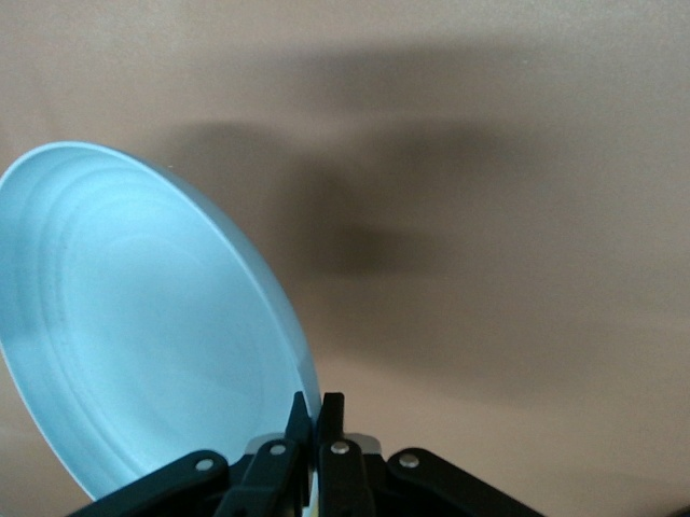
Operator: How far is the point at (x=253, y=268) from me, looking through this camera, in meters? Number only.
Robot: 0.149
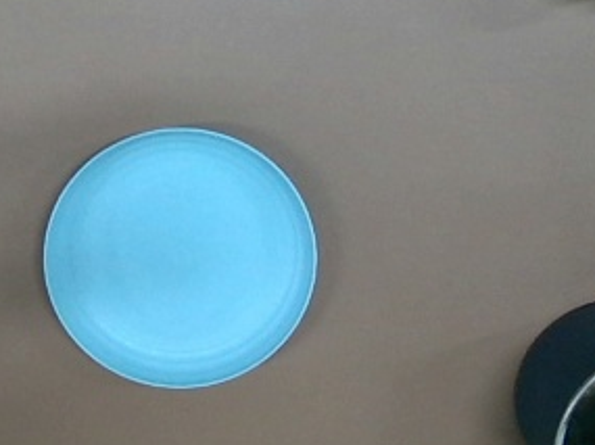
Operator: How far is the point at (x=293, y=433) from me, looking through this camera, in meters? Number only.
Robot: 0.669
